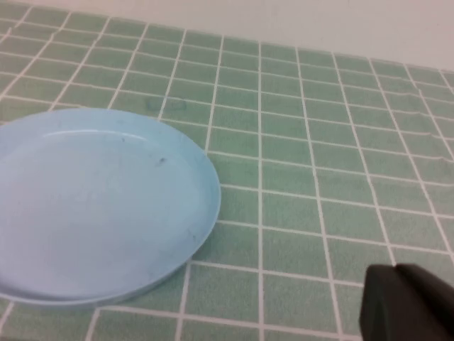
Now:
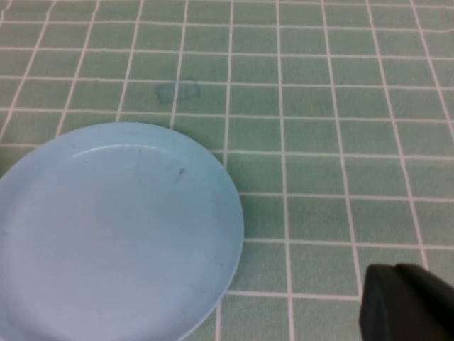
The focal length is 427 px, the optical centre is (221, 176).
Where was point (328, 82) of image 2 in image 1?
[302, 115]
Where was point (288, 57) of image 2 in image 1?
[267, 94]
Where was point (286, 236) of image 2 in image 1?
[259, 223]
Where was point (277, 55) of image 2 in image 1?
[258, 91]
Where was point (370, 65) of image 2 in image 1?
[339, 108]
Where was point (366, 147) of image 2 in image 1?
[336, 164]
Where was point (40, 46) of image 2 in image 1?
[40, 56]
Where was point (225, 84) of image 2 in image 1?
[210, 104]
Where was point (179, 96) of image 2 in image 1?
[166, 107]
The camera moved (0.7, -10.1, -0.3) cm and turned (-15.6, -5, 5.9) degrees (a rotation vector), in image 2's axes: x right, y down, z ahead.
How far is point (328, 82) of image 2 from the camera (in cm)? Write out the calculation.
In image 1: (302, 115)
Lens distortion: small
Without the rotation = (302, 115) rotated by (15.6, 5, -5.9) degrees = (336, -26)
Shift in y = -26 - 82 = -108 px
Pixels from centre = -26 - 176 = -202 px
Depth = (focal length · move down - pixels from centre · move ahead) / shift = (427 · (-10.1) - (-202) · (-0.3)) / (-108) = (-4312.7 - 60.6) / (-108) = -4373.3 / (-108) = 40.5 cm
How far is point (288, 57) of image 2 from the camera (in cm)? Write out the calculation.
In image 1: (267, 94)
Lens distortion: small
Without the rotation = (267, 94) rotated by (15.6, 5, -5.9) degrees = (296, -46)
Shift in y = -46 - 57 = -103 px
Pixels from centre = -46 - 176 = -222 px
Depth = (focal length · move down - pixels from centre · move ahead) / shift = (427 · (-10.1) - (-222) · (-0.3)) / (-103) = (-4312.7 - 66.6) / (-103) = -4379.3 / (-103) = 42.5 cm
